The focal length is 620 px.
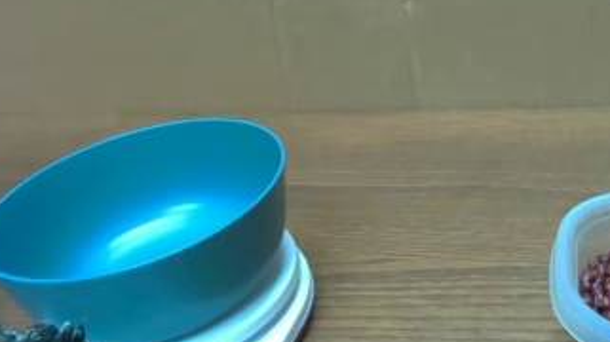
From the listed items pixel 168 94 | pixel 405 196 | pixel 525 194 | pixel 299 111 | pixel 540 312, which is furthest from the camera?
pixel 168 94

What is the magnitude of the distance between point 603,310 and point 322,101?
448 millimetres

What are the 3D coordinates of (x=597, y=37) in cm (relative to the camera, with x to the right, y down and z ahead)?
(27.3, -12.5, 53.7)

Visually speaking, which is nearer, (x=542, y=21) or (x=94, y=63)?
(x=542, y=21)

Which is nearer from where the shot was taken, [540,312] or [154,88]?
[540,312]

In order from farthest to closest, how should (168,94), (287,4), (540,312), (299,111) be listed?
(168,94)
(299,111)
(287,4)
(540,312)

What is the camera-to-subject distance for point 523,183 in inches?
18.65

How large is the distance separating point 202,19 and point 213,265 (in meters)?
0.44

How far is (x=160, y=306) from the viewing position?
309 millimetres

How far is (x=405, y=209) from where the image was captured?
475 millimetres

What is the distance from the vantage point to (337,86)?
2.188 ft

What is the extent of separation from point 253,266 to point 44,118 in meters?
0.60

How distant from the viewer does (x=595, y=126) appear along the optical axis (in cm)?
53.3

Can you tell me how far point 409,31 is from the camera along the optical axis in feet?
1.99

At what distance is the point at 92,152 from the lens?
1.394ft

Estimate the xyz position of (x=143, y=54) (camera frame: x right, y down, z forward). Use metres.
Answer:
(-0.185, -0.137, 0.742)

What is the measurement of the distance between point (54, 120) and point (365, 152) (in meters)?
0.45

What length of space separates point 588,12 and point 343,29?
0.24m

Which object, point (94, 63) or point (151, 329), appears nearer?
point (151, 329)

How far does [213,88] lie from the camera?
729 mm

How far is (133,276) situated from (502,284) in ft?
0.72

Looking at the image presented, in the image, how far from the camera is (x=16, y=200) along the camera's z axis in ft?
1.27

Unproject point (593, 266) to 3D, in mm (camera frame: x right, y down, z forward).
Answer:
(148, 50, 302)
